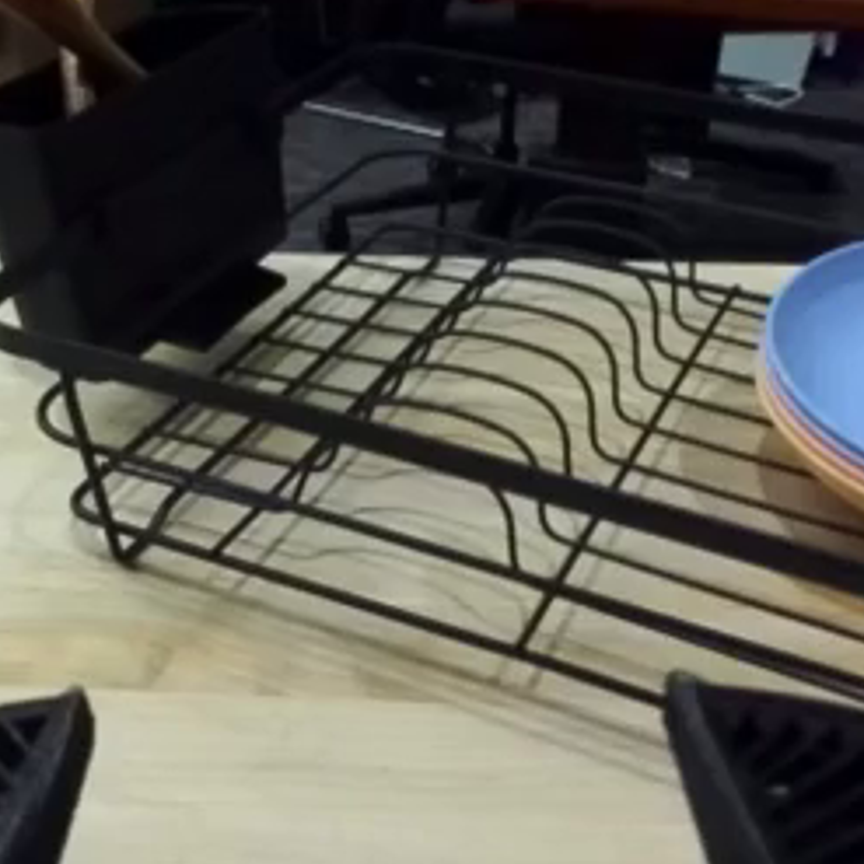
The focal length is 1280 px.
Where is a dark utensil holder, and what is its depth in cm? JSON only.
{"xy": [148, 173], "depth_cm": 47.8}
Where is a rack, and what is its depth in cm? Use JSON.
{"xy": [480, 418], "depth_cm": 50.7}
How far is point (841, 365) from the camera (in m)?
0.486
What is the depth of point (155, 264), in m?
0.496
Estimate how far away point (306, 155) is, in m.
3.136
